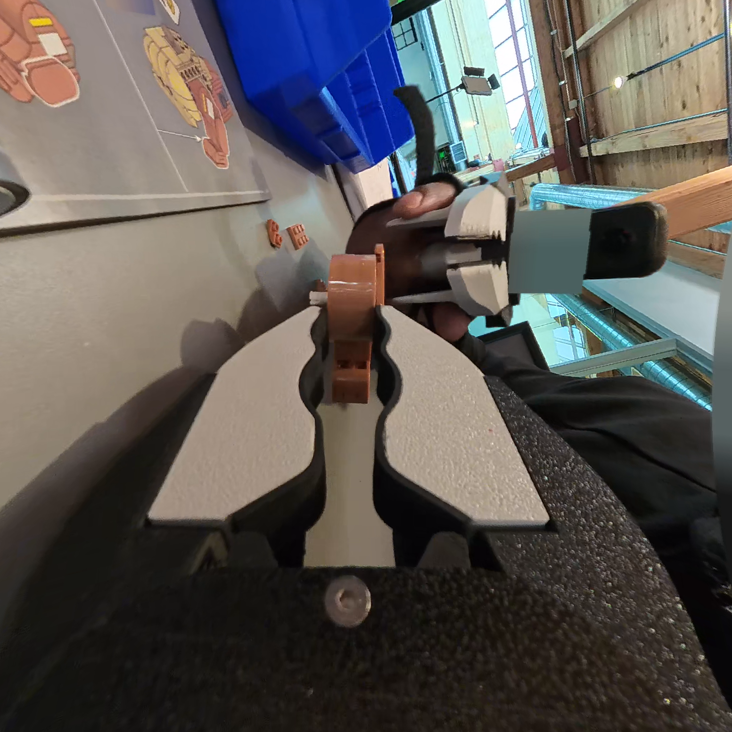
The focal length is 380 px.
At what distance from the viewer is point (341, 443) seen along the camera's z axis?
0.25 m

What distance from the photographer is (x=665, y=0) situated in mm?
3347

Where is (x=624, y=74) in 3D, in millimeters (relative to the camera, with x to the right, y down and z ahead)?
(2913, -3315, 4188)

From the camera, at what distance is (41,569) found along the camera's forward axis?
56 millimetres

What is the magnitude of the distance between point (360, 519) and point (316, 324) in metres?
0.18

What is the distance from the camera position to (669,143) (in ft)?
11.65

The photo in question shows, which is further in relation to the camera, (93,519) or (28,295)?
(28,295)

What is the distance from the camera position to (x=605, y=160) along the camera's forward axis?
16.178ft

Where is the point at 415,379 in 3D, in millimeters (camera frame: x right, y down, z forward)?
(12, 3, 94)

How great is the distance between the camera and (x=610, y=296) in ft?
13.17

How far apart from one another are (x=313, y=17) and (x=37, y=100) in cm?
19.1

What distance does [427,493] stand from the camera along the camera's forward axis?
68 mm

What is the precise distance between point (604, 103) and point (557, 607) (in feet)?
21.23

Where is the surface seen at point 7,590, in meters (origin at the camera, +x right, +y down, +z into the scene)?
(-0.068, 0.042, 0.072)

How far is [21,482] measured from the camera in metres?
0.08

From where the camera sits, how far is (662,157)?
3.94 metres

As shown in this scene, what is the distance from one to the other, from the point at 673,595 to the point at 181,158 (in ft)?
0.64

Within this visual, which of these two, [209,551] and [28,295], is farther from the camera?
[28,295]

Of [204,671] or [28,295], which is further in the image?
[28,295]

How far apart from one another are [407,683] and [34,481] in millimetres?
84

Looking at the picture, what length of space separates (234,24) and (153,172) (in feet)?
0.58
